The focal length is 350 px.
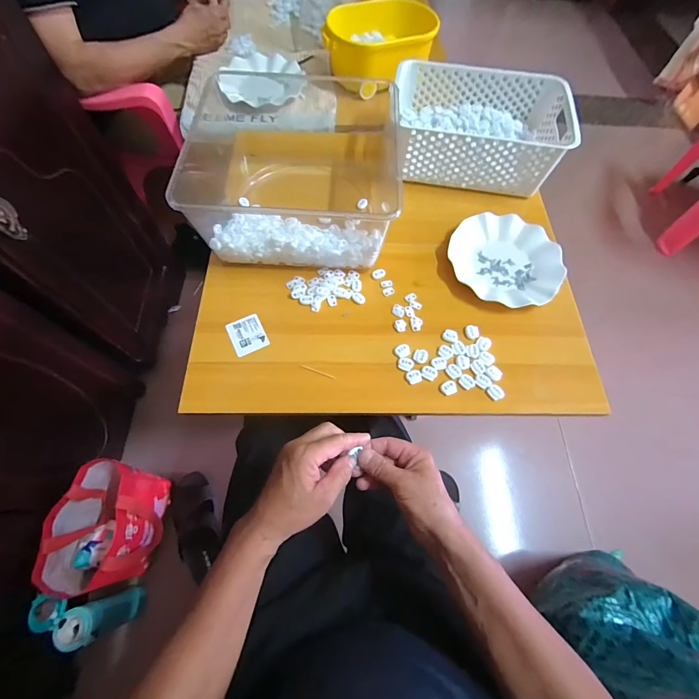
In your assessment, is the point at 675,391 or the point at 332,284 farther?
the point at 675,391

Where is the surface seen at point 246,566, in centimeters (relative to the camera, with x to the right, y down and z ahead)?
(-9.6, 20.3, 32.4)

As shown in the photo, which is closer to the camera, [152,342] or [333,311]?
[333,311]

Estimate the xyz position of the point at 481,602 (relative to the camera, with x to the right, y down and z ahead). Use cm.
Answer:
(12.7, 24.4, 33.5)

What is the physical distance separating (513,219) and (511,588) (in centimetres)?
54.0

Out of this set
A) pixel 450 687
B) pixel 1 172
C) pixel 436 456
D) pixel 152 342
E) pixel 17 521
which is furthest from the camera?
pixel 436 456

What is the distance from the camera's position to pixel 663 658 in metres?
0.49

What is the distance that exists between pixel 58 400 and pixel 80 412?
0.190 ft

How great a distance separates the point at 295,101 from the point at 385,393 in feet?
2.19

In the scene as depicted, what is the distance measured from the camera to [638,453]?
1147 millimetres

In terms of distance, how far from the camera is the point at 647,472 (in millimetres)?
1127

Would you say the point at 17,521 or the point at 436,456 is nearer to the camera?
the point at 17,521

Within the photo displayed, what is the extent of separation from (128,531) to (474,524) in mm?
896

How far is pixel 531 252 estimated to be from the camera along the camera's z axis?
0.58 metres

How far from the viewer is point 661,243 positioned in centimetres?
122.5

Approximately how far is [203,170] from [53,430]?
645mm

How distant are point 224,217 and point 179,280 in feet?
1.98

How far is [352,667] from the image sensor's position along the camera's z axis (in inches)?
15.48

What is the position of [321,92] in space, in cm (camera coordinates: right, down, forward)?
(-6.0, -55.6, 75.1)

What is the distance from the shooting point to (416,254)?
1.937ft

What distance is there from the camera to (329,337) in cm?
52.4

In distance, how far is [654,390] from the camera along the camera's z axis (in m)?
1.17

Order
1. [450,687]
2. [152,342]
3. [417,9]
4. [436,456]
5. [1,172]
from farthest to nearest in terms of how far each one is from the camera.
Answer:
[436,456], [152,342], [417,9], [1,172], [450,687]
